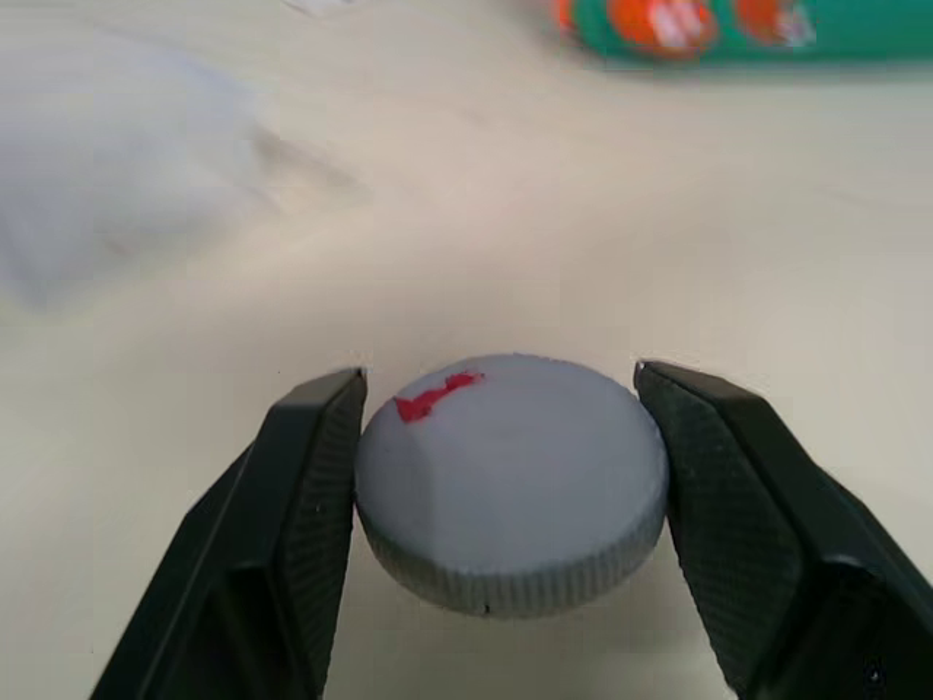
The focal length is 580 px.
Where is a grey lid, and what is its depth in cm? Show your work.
Location: (509, 483)
Opposite edges: (356, 485), (668, 485)
Size in the image = 668 − 356 = 312 px
True size ≈ 4.3 cm
Distance = focal length × true size / size in the image = 580 × 4.3 / 312 = 8.0 cm
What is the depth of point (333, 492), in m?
0.074
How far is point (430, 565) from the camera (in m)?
0.070
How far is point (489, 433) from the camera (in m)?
0.085
